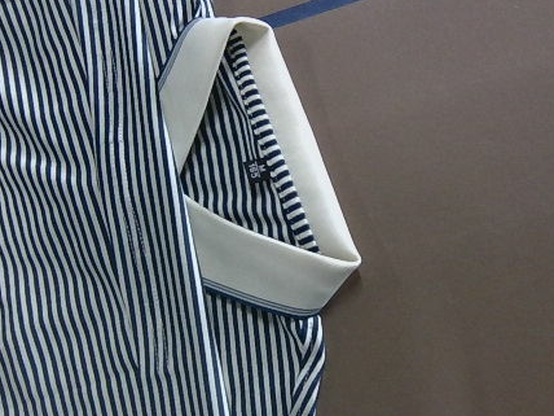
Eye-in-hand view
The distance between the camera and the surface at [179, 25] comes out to 37.7 cm.
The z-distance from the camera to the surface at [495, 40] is 34.2 cm.
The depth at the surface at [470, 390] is 31.9 cm.
